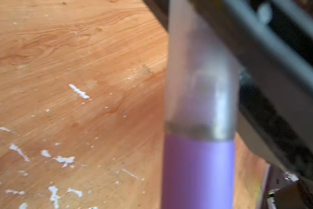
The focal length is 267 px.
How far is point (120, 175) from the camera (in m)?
0.310
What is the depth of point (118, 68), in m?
0.414
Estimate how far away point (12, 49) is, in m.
0.317
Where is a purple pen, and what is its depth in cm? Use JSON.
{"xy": [196, 179], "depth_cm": 5.2}
